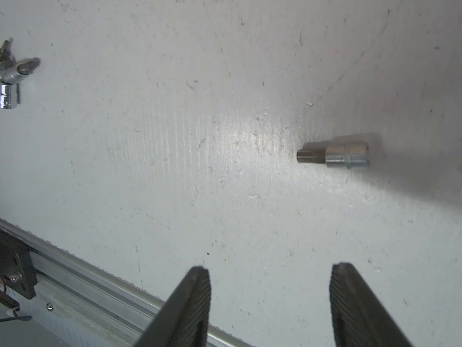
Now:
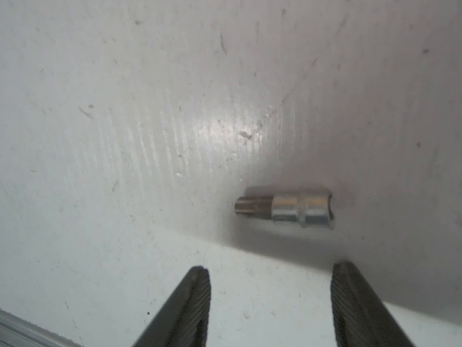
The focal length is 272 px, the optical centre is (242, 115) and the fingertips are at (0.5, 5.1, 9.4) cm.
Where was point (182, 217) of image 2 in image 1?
[251, 167]
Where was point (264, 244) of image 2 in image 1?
[313, 188]
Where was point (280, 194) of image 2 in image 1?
[331, 146]
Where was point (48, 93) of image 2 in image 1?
[164, 71]
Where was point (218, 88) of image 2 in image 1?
[293, 69]
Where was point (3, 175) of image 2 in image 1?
[110, 135]
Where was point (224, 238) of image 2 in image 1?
[282, 184]
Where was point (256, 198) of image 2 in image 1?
[312, 149]
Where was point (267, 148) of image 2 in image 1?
[324, 113]
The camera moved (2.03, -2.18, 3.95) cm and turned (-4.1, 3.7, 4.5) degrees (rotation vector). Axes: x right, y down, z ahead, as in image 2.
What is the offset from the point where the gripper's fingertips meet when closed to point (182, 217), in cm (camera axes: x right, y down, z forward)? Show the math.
In image 1: (251, 167)
Lens distortion: small
Corrected for the turn = (251, 167) rotated by (4.1, -3.7, -4.5) degrees = (237, 147)
Shift in y = 147 − 217 = -70 px
Pixels from centre = 147 − 115 = 32 px
Depth = (focal length × move down − pixels from centre × move ahead) / shift = (272 × (-2.18) − 32 × 3.95) / (-70) = (-592.96 − 126.4) / (-70) = -719.36 / (-70) = 10.3 cm
Right of the camera ≈ -2.3 cm
Down from the camera ≈ 3.6 cm
From the fingertips = (right, down, depth) − fingertips = (-2.3, 3.6, 10.3) − (0.5, 5.1, 9.4) = (-2.8, -1.5, 0.9) cm
Between the fingers? maybe
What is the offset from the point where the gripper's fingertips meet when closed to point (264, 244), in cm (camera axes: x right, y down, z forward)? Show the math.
In image 1: (313, 188)
Lens distortion: small
Corrected for the turn = (313, 188) rotated by (4.1, -3.7, -4.5) degrees = (298, 162)
Shift in y = 162 − 244 = -82 px
Pixels from centre = 162 − 115 = 47 px
Depth = (focal length × move down − pixels from centre × move ahead) / shift = (272 × (-2.18) − 47 × 3.95) / (-82) = (-592.96 − 185.65) / (-82) = -778.61 / (-82) = 9.5 cm
Right of the camera ≈ 0.8 cm
Down from the camera ≈ 4.2 cm
From the fingertips = (right, down, depth) − fingertips = (0.8, 4.2, 9.5) − (0.5, 5.1, 9.4) = (0.3, -0.9, 0.1) cm
Between the fingers? yes
